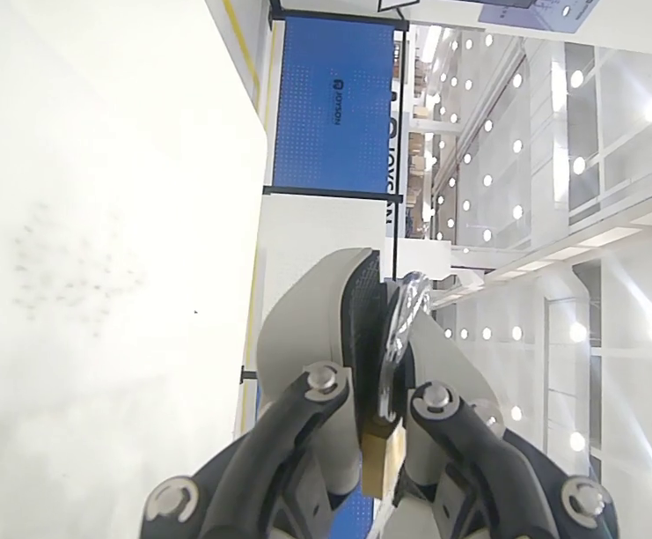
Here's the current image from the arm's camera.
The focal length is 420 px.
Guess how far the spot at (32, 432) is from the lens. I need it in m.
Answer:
0.27
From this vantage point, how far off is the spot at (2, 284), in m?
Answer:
0.23
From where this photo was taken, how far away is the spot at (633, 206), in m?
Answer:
6.51
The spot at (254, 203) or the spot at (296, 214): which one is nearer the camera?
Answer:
spot at (254, 203)
